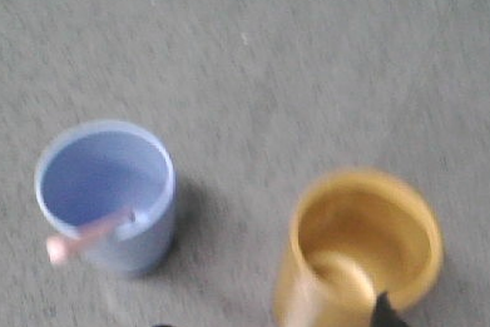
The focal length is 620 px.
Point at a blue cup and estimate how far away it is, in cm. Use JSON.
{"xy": [105, 167], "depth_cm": 40.6}
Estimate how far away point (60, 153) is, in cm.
36.8
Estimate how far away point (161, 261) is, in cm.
45.0
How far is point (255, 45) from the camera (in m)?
0.545
